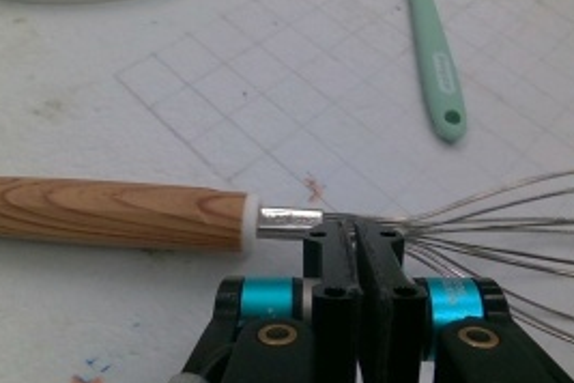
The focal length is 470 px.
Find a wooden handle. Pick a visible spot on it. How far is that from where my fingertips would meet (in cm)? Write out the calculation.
Where the fingertips would meet: at (346, 264), depth ≈ 11.2 cm
Wooden handle: at (67, 211), depth ≈ 13.9 cm
Forward = object depth - fingertip depth = 13.9 - 11.2 = 2.7 cm
Right of the fingertips ≈ -8.1 cm
Down from the fingertips ≈ -1.4 cm
Straight-line distance = sqrt(forward^2 + right^2 + down^2) = sqrt(2.7^2 + (-8.1)^2 + (-1.4)^2) = 8.7 cm
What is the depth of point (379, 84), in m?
0.203
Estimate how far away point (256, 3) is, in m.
0.222
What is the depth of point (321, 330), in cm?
7.3
